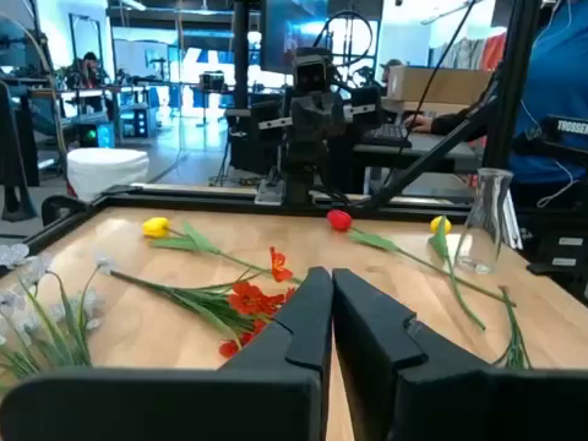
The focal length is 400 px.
Report the point-to-point distance between the spot at pixel 500,332 and the spot at pixel 14,364. Give it in metres. Leave out the unit.
Answer:
0.464
Relative to the camera, is the spot at pixel 517,287 farther off than the spot at pixel 14,364?
Answer:
Yes
What's the 3D distance the spot at pixel 59,344 to the spot at pixel 517,287 (metres)? Leave out the unit.
Answer:
0.529
In terms of distance to the camera, which is greater: the spot at pixel 500,332 or the spot at pixel 59,344?
Answer:
spot at pixel 500,332
What is the depth value of the spot at pixel 578,347 (metres)? Leave out the unit.
Answer:
0.400
